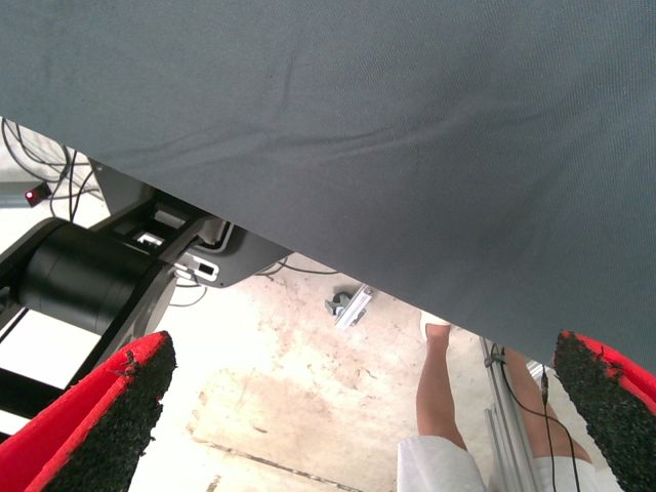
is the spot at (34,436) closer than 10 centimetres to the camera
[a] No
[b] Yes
[b]
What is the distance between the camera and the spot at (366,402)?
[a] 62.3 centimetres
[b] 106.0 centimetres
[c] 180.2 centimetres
[c]
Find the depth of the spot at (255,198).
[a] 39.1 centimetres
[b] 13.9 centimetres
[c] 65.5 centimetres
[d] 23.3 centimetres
[d]
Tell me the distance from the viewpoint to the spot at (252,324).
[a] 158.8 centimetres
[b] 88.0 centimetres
[a]
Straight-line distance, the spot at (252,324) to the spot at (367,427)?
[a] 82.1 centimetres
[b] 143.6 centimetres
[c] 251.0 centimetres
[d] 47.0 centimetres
[a]
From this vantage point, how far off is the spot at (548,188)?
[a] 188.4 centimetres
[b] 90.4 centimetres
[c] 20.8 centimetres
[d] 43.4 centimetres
[c]
